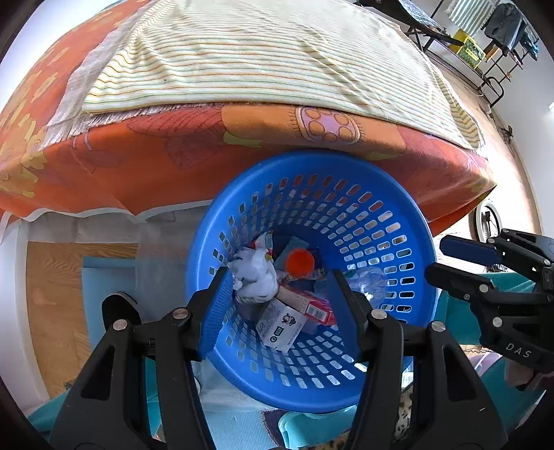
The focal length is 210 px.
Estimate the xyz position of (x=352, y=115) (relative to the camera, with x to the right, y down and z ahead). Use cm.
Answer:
(6.3, -8.7, 15.8)

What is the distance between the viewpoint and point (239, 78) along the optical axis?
0.465 ft

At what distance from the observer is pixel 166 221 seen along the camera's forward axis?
1.301 feet

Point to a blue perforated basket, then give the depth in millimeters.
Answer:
(411, 263), 215 millimeters

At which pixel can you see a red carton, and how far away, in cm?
[307,305], 26.8 cm

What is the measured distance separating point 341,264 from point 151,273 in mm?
370

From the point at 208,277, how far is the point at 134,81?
0.19 metres

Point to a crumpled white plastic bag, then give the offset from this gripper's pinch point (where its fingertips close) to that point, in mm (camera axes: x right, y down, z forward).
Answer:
(255, 273), offset (-32, 42, 159)

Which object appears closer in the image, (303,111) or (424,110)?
(303,111)

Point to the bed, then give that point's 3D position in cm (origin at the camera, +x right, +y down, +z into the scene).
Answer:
(241, 62), at (-3.2, -13.6, 14.8)

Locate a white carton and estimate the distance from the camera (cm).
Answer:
(282,323), 25.8 cm

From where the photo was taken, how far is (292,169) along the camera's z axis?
0.20 metres

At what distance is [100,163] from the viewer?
0.14 m

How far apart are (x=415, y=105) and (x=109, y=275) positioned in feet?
1.97

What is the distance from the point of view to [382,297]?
9.65 inches

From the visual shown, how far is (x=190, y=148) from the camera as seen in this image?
152 millimetres

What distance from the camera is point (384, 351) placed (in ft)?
0.17

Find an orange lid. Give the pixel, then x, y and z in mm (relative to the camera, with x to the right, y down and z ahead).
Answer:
(300,261), at (41, 79, 389)

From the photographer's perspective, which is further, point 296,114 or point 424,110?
point 424,110

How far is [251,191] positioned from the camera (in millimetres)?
198

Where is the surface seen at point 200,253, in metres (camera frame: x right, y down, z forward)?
(-0.058, 0.027, 0.153)

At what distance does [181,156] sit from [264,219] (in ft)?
0.54

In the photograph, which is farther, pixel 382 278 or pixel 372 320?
pixel 382 278
